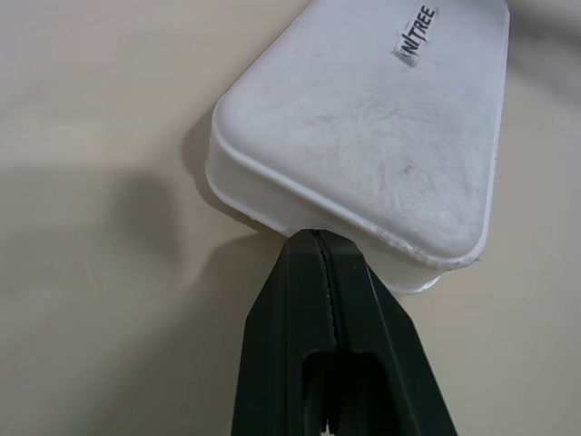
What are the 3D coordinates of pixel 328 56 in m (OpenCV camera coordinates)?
(0.012, -0.052, 0.113)

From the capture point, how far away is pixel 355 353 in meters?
0.057

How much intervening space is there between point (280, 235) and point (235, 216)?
15 millimetres

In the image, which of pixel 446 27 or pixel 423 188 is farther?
pixel 446 27

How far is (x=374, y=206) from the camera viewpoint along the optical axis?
8.7 cm

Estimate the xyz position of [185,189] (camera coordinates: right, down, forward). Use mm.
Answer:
(-32, -9, 110)

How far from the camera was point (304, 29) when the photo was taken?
122mm

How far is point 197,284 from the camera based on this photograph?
0.096 meters

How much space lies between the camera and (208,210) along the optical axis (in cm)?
10.9

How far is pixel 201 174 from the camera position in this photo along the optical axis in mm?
114

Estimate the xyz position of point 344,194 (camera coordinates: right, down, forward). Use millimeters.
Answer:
(13, -6, 87)

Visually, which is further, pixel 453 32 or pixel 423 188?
pixel 453 32

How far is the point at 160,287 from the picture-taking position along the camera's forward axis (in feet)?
0.307

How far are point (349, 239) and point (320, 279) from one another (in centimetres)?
2.3

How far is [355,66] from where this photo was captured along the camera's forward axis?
114mm

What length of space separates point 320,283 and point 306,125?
46mm

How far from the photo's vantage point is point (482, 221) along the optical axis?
0.094m

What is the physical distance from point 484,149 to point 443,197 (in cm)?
2.9

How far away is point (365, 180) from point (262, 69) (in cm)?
4.6

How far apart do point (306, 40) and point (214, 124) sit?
0.048 meters

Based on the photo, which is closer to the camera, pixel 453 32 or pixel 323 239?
pixel 323 239
